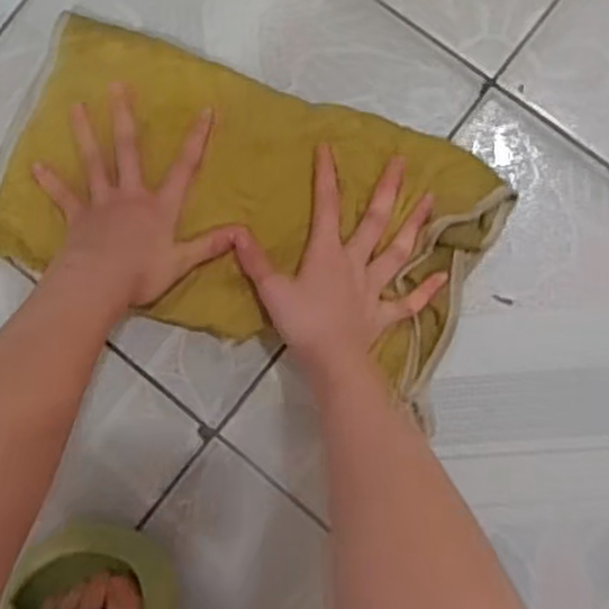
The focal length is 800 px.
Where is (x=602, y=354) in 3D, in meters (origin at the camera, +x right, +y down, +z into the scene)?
(0.193, 0.030, 0.547)

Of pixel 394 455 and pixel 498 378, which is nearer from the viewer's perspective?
pixel 394 455

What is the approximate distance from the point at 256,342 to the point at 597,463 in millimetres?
234

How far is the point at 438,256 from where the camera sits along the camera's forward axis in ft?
1.75

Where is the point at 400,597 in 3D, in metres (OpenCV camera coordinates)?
(0.034, 0.106, 0.313)

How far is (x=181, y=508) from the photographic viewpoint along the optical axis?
21.86 inches

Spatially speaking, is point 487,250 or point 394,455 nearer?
point 394,455

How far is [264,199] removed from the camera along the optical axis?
1.745 ft

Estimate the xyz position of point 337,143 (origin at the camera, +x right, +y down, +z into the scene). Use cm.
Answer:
(2.2, -11.0, 53.3)

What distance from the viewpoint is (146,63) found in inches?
20.99

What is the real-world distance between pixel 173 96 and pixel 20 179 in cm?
12.2

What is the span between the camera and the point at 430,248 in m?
0.52

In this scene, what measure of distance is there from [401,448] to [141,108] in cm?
30.6

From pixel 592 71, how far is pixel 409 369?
0.768 feet

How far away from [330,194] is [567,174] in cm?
15.7

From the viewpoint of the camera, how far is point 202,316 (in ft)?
1.72

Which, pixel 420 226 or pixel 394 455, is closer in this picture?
pixel 394 455

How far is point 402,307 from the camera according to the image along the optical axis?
53.1 centimetres

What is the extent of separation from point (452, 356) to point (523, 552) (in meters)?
0.13

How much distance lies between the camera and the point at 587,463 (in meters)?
0.55

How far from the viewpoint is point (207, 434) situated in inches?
21.90
